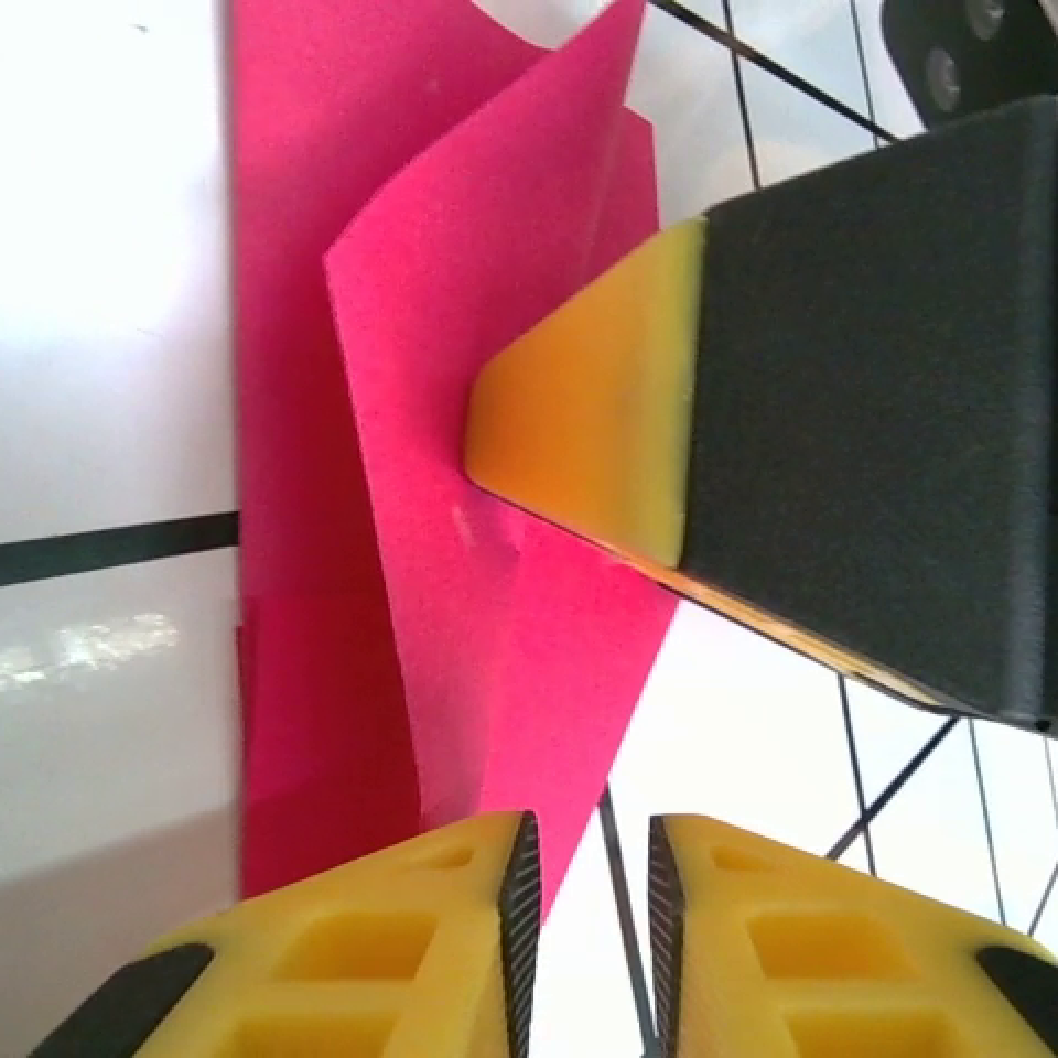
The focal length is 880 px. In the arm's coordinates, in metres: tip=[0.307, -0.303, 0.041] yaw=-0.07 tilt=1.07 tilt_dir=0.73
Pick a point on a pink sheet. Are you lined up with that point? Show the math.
Pink sheet: at (437, 693)
Going straight down, the gripper lands at: (405, 830)
Gap right in the image ≈ 0.003 m
Gap up in the image ≈ 0.018 m
Image right, in the arm's axes = (cos(yaw), sin(yaw)) = (cos(-0.07), sin(-0.07)) = (0.998, -0.070)
Image up, in the arm's axes = (-sin(yaw), cos(yaw)) = (0.070, 0.998)
Move = gap right × image right + gap up × image up = 0.003 × (0.998, -0.070) + 0.018 × (0.070, 0.998) = (0.004, 0.018) m
New position = tip + move = (0.307, -0.303) + (0.004, 0.018) = (0.311, -0.285) m
Length of the move = √(0.004² + 0.018²) = 0.018 m
Lined up (within 0.02 m)? 0.018 < 0.02, so yes
